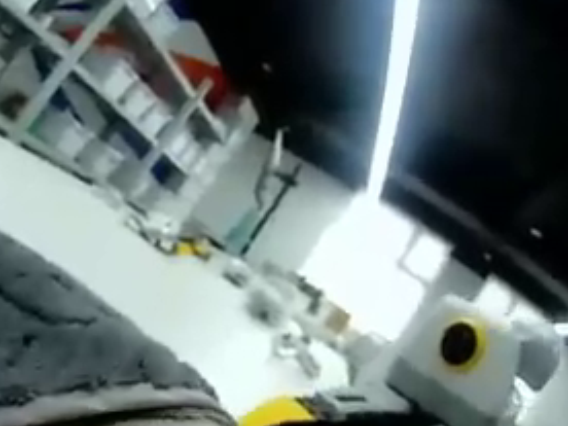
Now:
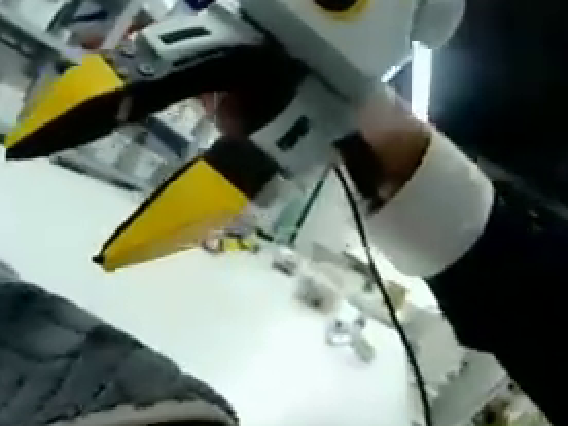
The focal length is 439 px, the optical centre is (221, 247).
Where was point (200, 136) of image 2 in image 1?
[164, 141]
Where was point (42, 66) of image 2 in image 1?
[18, 49]
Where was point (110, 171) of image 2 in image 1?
[70, 163]
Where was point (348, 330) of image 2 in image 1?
[295, 344]
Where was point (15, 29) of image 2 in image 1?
out of view
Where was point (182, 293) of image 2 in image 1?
[136, 286]
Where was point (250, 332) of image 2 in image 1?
[200, 333]
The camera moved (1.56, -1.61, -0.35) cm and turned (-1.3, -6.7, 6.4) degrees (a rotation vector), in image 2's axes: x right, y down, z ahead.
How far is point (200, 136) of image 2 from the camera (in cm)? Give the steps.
Same point in image 1: (164, 141)
Lens distortion: small
Without the rotation = (164, 141) rotated by (1.3, 6.7, -6.4) degrees = (203, 136)
Disparity in x = 203 - 200 = 3 px, too small to triangulate
Estimated depth: about 395.0 cm
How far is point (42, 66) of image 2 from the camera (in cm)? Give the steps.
Same point in image 1: (18, 49)
Lens distortion: too large to triangulate
Estimated depth: about 280.7 cm
